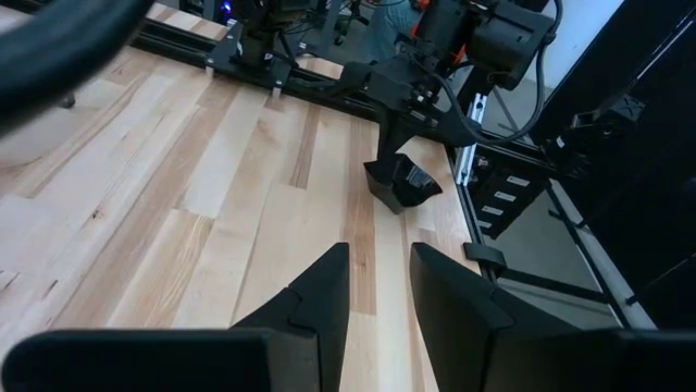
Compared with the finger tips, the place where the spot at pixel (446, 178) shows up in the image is higher.
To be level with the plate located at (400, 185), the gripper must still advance 34.3 cm.
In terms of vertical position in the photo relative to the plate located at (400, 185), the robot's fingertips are further down.
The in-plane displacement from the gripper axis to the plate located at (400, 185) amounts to 5.4 cm right and 8.5 cm down.
